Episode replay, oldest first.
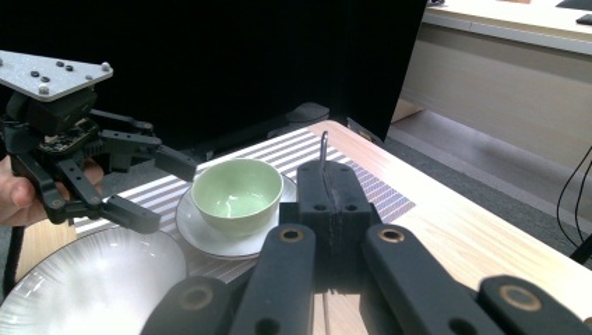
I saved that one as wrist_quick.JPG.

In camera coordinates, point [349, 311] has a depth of 34.2 cm.
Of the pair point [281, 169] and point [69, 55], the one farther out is point [69, 55].
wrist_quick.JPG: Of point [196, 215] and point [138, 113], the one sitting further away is point [138, 113].
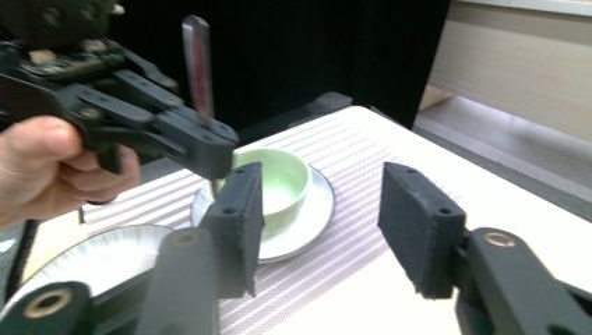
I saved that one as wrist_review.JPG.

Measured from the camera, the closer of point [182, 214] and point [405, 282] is point [405, 282].
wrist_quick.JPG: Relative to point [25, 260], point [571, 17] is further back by 85.7 cm.
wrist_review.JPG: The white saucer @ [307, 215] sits 39.5 cm from the camera.
